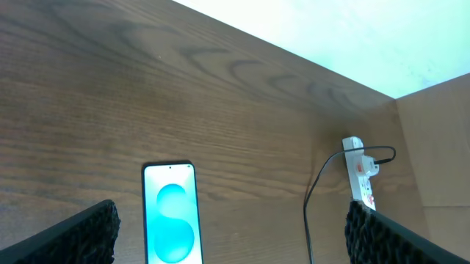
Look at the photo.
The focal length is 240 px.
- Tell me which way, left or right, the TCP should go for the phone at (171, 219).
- Left
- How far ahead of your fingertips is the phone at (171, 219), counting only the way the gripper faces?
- 16.4 centimeters
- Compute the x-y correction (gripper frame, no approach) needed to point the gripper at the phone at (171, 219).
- Left: 8.7 centimeters; down: 17.3 centimeters
